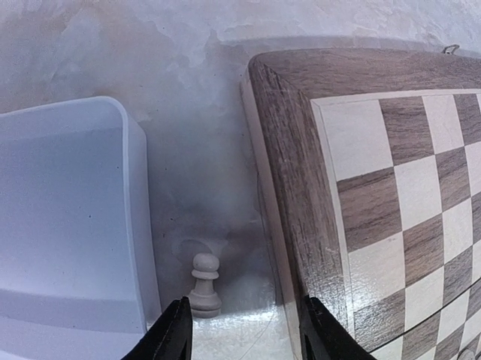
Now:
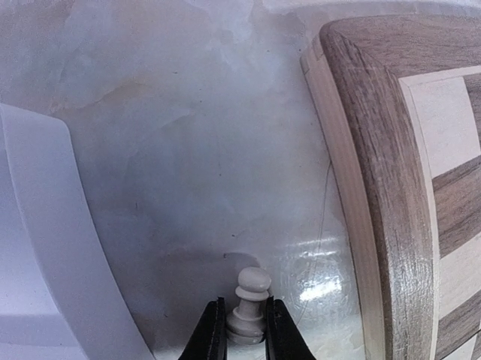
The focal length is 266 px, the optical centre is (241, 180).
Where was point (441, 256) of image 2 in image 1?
[349, 250]
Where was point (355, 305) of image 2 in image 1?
[279, 295]
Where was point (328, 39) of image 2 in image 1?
[253, 67]
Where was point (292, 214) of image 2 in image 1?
[221, 205]
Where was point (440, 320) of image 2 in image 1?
[355, 313]
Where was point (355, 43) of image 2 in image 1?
[275, 71]
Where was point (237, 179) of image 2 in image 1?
[178, 173]
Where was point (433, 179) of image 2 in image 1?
[337, 182]
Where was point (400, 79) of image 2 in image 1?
[311, 100]
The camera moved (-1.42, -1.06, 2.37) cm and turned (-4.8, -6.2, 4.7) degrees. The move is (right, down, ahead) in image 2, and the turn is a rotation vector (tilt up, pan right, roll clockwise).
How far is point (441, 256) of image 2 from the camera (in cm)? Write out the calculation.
In image 1: (349, 250)
Lens distortion: too large to triangulate
Estimated depth ≈ 7.2 cm
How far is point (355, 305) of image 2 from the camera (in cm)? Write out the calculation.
In image 1: (279, 295)
Lens distortion: too large to triangulate
Estimated depth ≈ 9.9 cm
